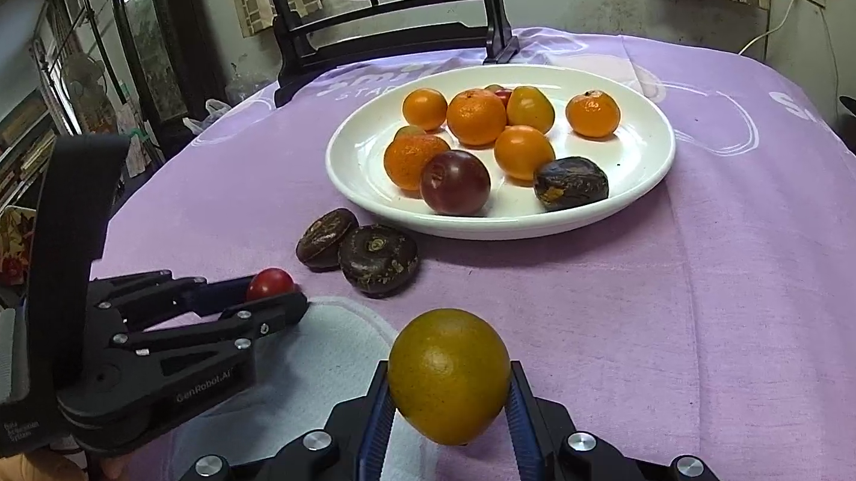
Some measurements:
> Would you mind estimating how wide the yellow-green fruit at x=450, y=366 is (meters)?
~0.038 meters.
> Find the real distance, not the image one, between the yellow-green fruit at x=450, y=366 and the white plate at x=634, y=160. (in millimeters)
~212 millimeters.
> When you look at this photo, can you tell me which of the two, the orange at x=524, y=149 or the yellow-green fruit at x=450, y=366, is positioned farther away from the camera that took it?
The orange.
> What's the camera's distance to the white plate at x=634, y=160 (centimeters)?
~23.0 centimeters.
